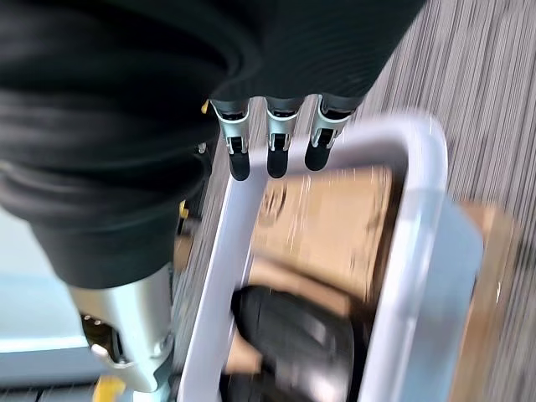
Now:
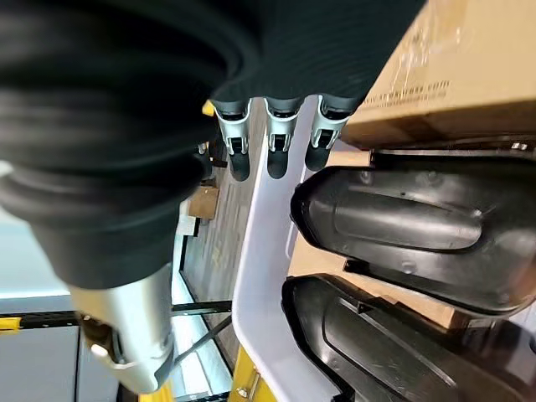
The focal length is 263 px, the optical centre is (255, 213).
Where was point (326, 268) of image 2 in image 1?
[252, 354]
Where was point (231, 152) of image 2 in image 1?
on the gripper
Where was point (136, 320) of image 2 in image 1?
on the gripper
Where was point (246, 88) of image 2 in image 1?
on the gripper
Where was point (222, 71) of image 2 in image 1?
on the gripper
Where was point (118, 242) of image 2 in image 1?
on the gripper
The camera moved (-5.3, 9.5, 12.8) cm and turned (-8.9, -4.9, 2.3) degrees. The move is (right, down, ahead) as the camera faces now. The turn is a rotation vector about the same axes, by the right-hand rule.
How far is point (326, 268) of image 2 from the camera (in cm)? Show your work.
Match in image 1: (252, 354)
Lens distortion: small
Without the rotation = (252, 354) rotated by (8.9, 4.9, -2.3) degrees = (279, 305)
Parallax in x = 279 - 326 = -47 px
Pixels from centre = 279 - 255 = 24 px
Depth = (focal length * move right - pixels from centre * move ahead) / parallax = (263 * (-5.3) - 24 * 12.8) / (-47) = (-1393.9 - 307.2) / (-47) = -1701.1 / (-47) = 36.2 cm
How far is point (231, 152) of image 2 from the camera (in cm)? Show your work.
Match in image 1: it moves with the camera, so can't triangulate
Depth by eye: about 16.2 cm
